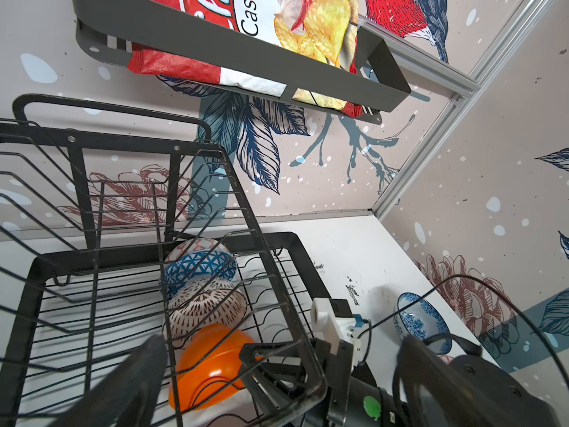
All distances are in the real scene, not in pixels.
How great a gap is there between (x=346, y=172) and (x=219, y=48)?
53.6cm

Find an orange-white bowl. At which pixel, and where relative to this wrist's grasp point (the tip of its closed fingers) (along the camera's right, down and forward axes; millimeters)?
(194, 244), offset (-129, -7, 254)

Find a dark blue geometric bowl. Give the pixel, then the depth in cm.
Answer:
[198, 269], 34.0 cm

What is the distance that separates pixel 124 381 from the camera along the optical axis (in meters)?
0.07

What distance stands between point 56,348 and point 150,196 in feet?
0.85

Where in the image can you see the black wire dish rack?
(294,240)

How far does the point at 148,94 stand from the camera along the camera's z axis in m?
0.37

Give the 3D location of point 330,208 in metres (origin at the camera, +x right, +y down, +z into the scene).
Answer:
(0.149, -0.017, 0.778)

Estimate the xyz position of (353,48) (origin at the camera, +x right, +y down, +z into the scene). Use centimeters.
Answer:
(8.9, -20.0, 31.0)

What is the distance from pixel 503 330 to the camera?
612 mm

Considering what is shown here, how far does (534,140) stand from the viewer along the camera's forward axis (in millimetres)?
542

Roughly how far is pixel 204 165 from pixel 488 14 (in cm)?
68.2

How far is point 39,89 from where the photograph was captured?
0.31 meters

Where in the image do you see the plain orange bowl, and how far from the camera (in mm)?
[209,365], 296 mm

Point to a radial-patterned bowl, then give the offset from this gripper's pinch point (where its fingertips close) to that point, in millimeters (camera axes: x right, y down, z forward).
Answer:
(206, 307), offset (-99, 63, 214)

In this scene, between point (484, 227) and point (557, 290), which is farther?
point (484, 227)

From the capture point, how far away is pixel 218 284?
32.7 cm

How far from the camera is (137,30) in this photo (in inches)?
7.30

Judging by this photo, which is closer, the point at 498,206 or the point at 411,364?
the point at 411,364

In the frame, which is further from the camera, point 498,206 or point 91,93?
point 498,206

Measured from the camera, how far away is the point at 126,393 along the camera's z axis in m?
0.07

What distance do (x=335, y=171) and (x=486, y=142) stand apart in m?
0.38

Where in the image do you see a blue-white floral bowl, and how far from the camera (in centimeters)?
(420, 321), 54.0 centimeters
